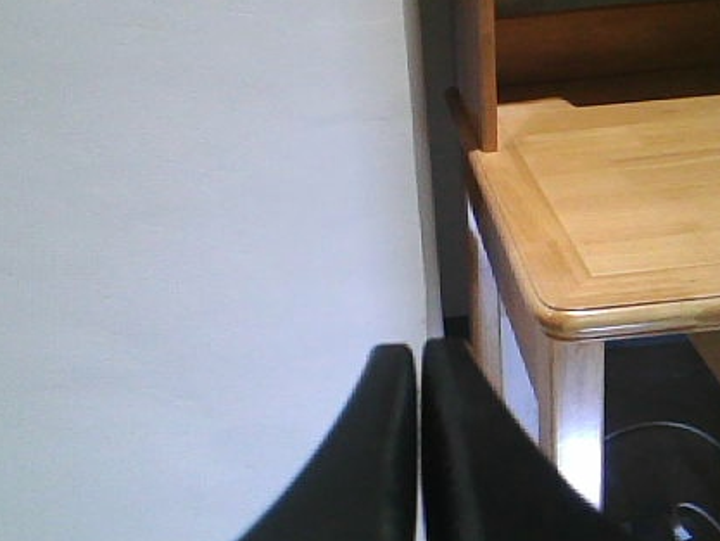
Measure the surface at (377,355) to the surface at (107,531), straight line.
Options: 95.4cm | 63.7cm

95.4cm

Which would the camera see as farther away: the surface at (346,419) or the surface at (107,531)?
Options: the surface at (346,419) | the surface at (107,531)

the surface at (107,531)

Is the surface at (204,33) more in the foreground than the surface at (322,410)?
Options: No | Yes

Yes

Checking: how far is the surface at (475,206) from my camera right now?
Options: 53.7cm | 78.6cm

78.6cm

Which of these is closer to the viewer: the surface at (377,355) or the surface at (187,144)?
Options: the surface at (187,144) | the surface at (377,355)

the surface at (377,355)

